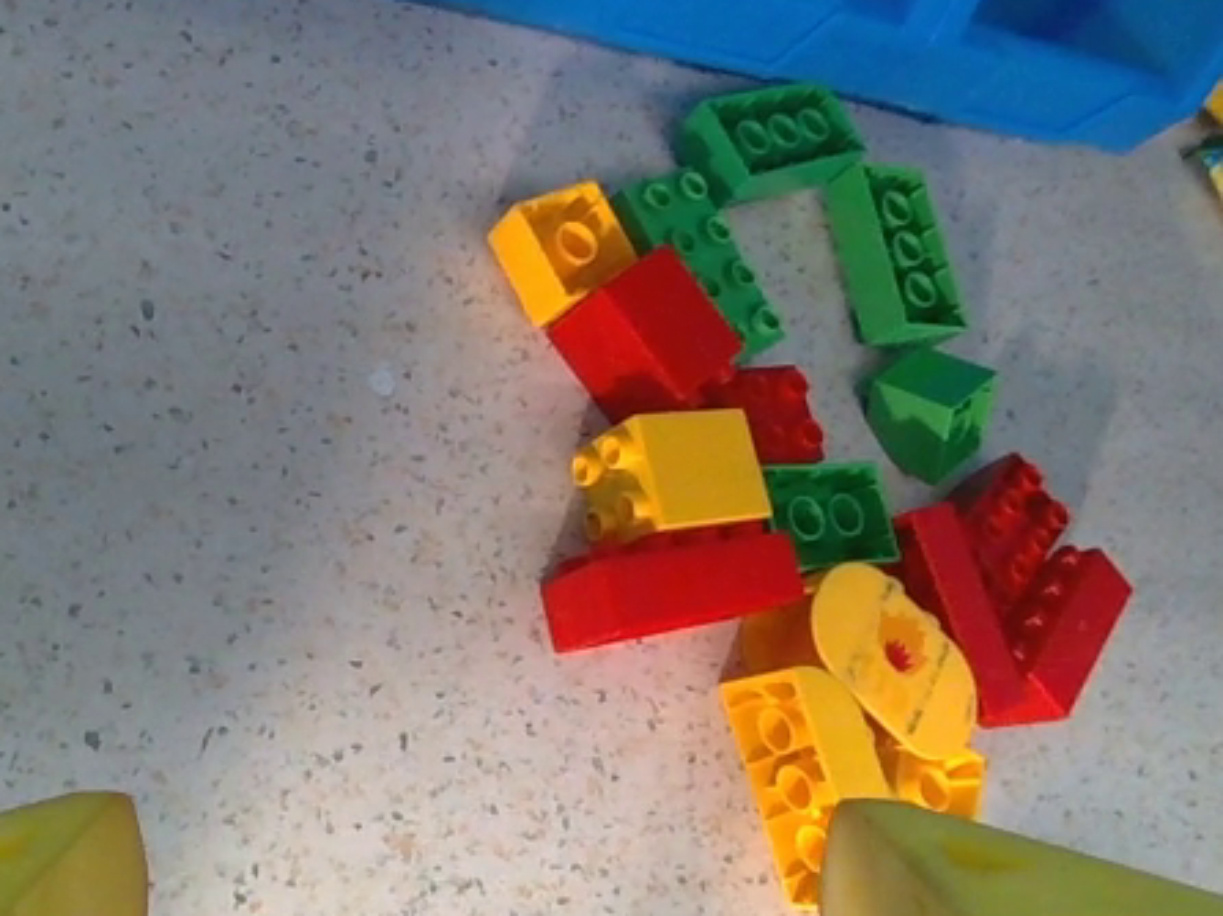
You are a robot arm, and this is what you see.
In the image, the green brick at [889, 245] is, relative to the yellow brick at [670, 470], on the right.
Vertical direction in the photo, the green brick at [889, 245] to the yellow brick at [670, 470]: down.
